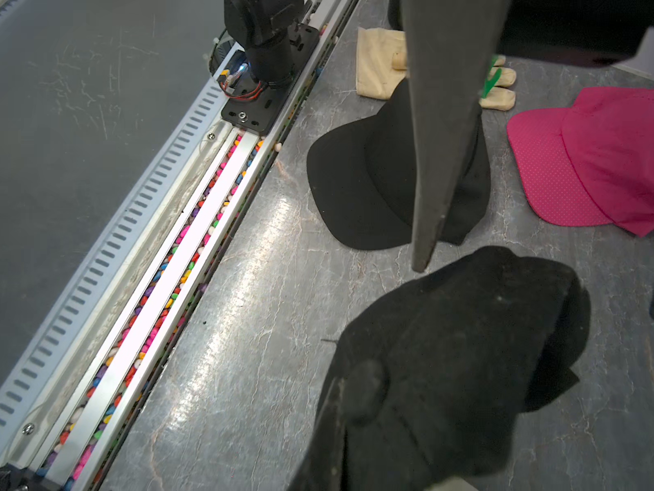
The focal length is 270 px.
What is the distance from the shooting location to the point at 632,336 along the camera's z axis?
0.303 meters

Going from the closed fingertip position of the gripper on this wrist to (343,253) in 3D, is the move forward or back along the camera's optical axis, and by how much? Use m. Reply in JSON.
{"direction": "forward", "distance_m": 0.249}

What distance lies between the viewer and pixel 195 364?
318 mm

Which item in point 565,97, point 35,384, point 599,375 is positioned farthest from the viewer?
point 565,97

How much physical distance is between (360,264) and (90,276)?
0.322 metres

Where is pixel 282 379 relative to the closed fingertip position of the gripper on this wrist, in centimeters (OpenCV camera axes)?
(-5.6, 8.8, 21.3)

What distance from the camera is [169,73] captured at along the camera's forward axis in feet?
1.412

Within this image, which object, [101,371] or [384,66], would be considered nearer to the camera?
[101,371]

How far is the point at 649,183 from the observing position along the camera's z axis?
29.1 centimetres

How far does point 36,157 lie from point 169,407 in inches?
14.08

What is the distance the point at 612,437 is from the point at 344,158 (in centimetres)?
42.9

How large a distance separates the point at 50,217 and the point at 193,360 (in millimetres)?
253

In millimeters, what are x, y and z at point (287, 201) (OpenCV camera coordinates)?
(-50, -55, 367)

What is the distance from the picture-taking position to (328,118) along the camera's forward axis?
401 mm

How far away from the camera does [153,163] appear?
15.33 inches

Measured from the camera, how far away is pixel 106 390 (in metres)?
0.318

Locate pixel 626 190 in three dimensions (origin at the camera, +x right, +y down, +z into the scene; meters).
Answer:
(0.374, -0.064, 0.310)

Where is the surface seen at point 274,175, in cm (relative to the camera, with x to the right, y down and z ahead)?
(-6.9, -8.9, 37.8)

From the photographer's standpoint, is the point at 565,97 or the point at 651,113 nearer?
the point at 651,113

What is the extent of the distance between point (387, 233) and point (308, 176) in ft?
0.418

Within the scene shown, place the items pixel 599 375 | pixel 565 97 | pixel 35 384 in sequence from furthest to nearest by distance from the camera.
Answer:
1. pixel 565 97
2. pixel 35 384
3. pixel 599 375

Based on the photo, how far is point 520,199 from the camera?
355mm

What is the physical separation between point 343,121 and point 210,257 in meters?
0.253

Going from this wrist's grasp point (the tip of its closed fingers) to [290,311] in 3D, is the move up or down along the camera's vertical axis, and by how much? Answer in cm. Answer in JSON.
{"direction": "down", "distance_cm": 2.3}

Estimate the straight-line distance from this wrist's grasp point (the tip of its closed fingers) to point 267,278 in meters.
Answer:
0.257

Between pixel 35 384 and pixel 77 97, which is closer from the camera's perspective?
pixel 35 384

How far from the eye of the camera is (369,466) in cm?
5.2
